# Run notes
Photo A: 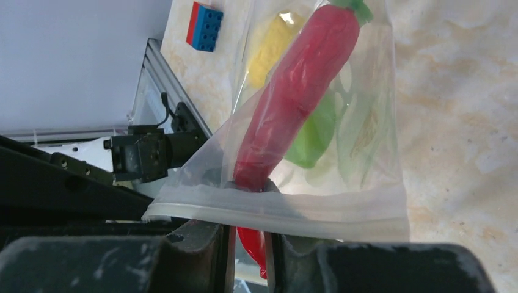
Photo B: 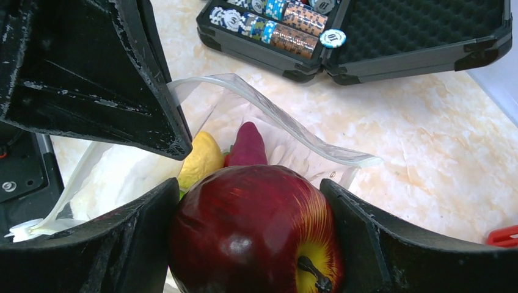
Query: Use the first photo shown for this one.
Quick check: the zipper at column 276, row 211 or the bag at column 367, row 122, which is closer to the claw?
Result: Nearer: the zipper
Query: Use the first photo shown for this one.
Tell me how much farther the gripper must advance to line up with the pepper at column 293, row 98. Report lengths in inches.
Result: Close to 0.5 in.
